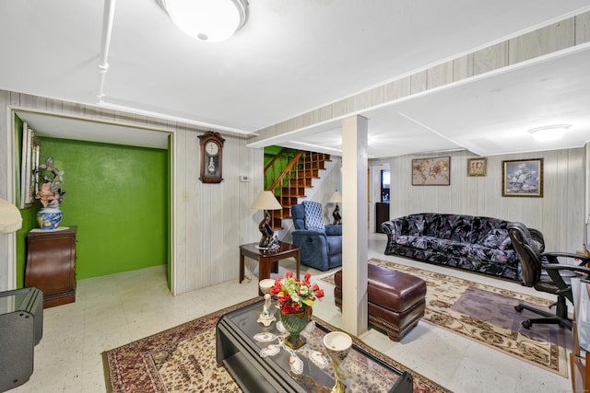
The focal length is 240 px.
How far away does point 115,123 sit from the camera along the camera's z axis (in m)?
2.67

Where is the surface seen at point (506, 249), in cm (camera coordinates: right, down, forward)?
(339, 86, 377)

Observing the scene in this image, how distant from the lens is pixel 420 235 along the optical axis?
5047mm

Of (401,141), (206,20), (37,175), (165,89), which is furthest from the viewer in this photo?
(401,141)

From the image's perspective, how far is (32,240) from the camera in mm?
2629

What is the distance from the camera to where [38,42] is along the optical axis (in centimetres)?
141

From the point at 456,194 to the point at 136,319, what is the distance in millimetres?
6037

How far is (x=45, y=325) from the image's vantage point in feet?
7.70

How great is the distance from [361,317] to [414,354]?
488mm

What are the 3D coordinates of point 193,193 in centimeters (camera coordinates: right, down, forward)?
(-140, -4, 324)

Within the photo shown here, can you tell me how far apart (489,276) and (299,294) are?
3955 millimetres

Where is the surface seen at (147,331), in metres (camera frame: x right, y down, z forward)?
(-1.44, 1.32, 2.29)

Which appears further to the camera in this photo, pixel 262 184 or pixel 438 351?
pixel 262 184

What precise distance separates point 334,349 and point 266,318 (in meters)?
0.73

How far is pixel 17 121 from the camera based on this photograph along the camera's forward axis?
7.68 ft

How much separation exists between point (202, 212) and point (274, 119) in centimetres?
164

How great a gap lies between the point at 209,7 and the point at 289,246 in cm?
293

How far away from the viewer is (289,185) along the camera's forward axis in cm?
520

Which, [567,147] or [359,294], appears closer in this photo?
[359,294]

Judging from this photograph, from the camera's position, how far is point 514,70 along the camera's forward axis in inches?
55.3

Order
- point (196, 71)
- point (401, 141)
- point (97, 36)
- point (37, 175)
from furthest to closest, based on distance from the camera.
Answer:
point (401, 141), point (37, 175), point (196, 71), point (97, 36)

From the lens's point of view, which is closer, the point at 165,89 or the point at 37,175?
the point at 165,89

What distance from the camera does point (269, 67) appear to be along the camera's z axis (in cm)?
169
